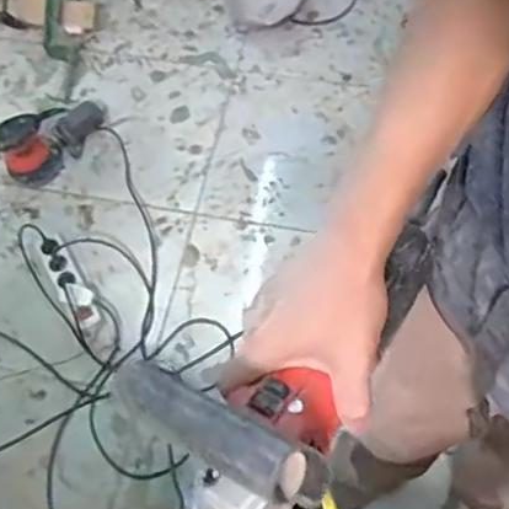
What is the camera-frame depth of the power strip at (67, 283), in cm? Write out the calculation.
Opposite edges: (41, 239), (95, 327)
True size parallel to the image plane: about 21.3 cm
Size in the image = sqrt((95 - 41)^2 + (327 - 239)^2) = 103 px
Focal length: about 700 px
Depth = focal length * true size / size in the image = 700 * 21.3 / 103 = 144.8 cm
